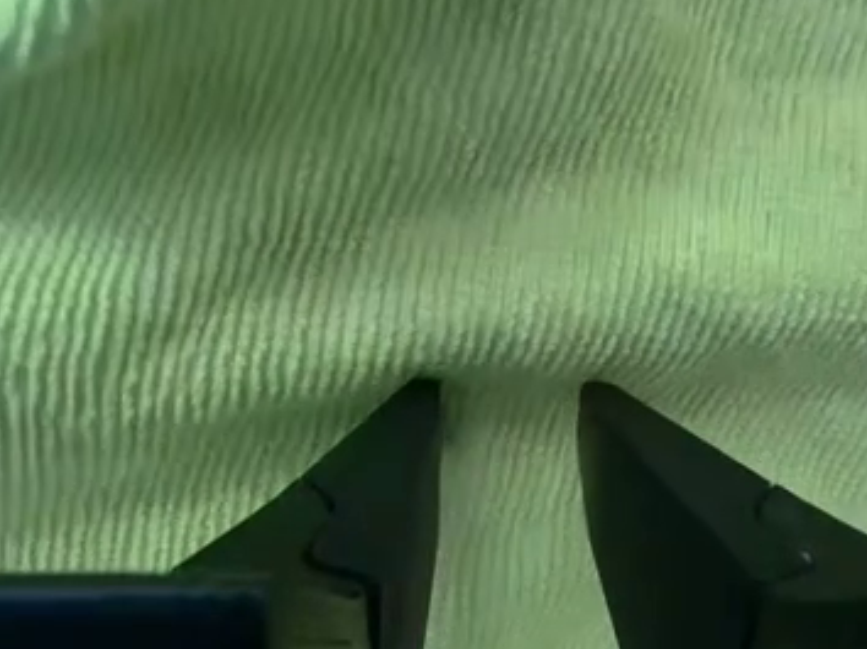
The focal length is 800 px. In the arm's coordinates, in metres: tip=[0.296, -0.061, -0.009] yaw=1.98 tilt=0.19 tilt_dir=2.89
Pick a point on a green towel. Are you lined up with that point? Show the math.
Green towel: at (510, 478)
Where the gripper would land: (519, 410)
Error right in the image ≈ -0.001 m
Error up in the image ≈ -0.010 m
Image right, in the arm's axes = (cos(yaw), sin(yaw)) = (cos(1.98), sin(1.98)) = (-0.398, 0.917)
Image up, in the arm's axes = (-sin(yaw), cos(yaw)) = (-0.917, -0.398)
Move = error right * image right + error up * image up = -0.001 * (-0.398, 0.917) + (-0.010) * (-0.917, -0.398) = (0.010, 0.003) m
New position = tip + move = (0.296, -0.061) + (0.010, 0.003) = (0.306, -0.058) m
Distance to move = sqrt(0.010^2 + 0.003^2) = 0.010 m
Lined up (within 0.02 m)? 0.010 < 0.02, so yes
